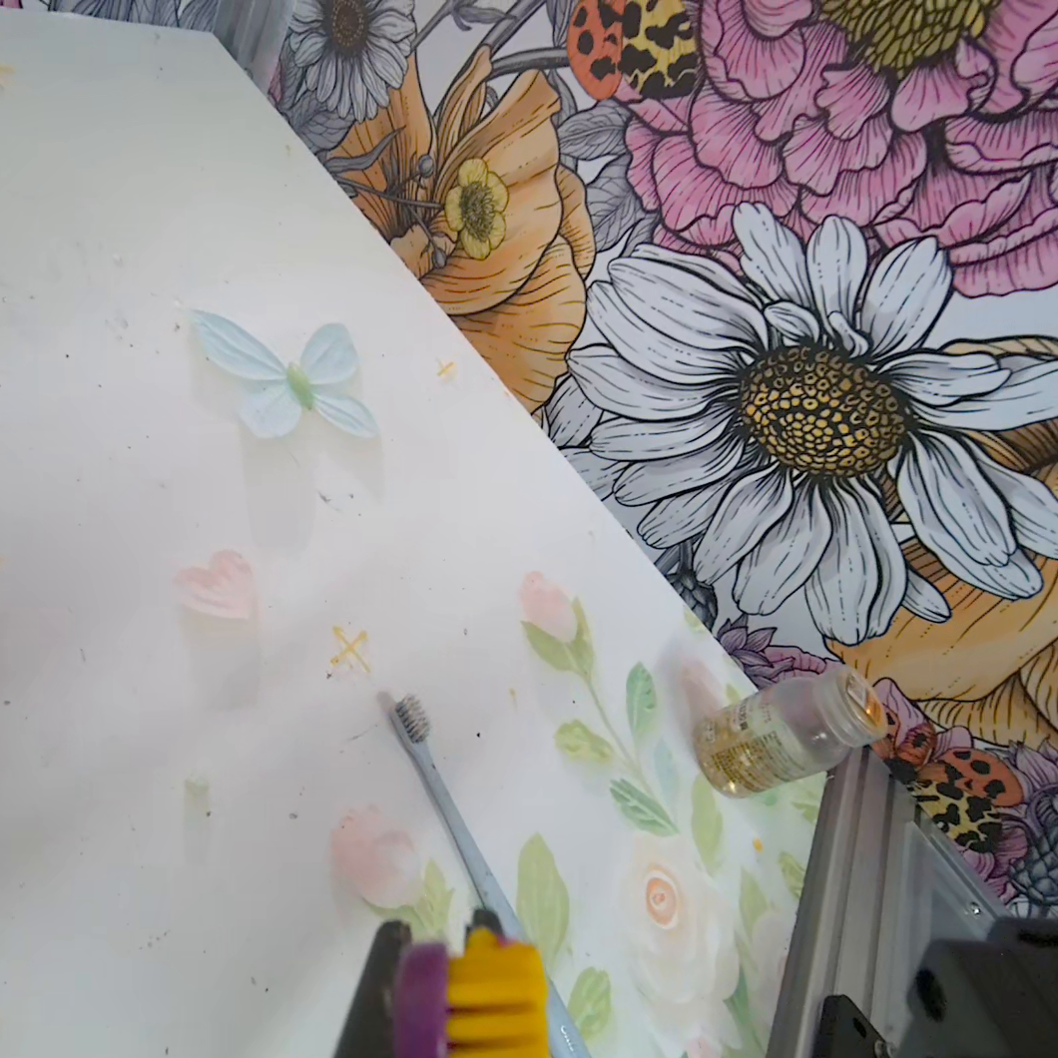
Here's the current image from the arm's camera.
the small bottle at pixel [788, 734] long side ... 0.104 m.
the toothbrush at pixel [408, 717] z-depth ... 0.313 m.
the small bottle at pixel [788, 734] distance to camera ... 0.381 m.
